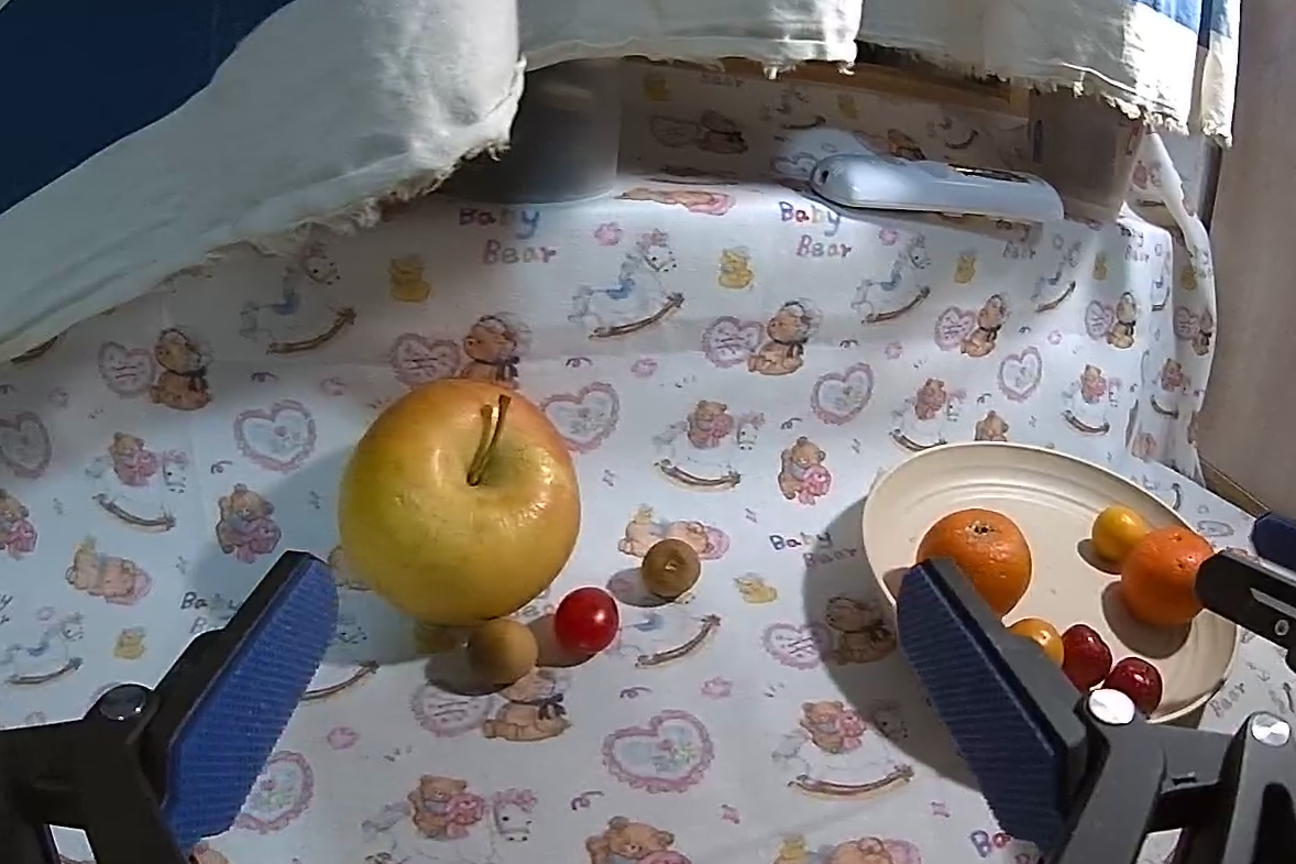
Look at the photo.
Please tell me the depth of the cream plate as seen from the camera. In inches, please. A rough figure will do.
That's 12 inches.
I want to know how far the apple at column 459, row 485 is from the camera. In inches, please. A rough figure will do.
Looks like 9 inches.
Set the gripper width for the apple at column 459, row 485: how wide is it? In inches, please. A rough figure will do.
3 inches or so.
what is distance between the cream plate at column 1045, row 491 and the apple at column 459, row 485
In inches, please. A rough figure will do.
Somewhere around 12 inches.
